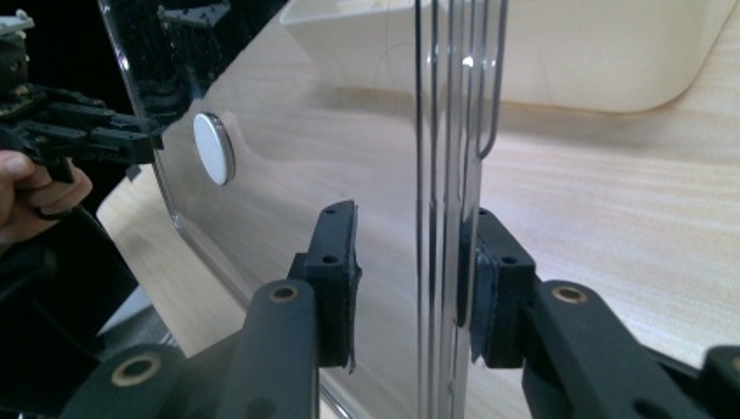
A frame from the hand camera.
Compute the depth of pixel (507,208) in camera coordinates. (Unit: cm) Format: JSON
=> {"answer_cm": 19.6}
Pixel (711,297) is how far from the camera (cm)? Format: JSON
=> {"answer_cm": 13.3}
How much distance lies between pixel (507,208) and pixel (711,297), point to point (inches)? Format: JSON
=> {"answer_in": 3.4}
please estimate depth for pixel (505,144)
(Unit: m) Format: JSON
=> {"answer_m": 0.221}
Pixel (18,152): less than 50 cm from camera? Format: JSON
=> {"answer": true}
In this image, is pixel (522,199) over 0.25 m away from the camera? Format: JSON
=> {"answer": false}
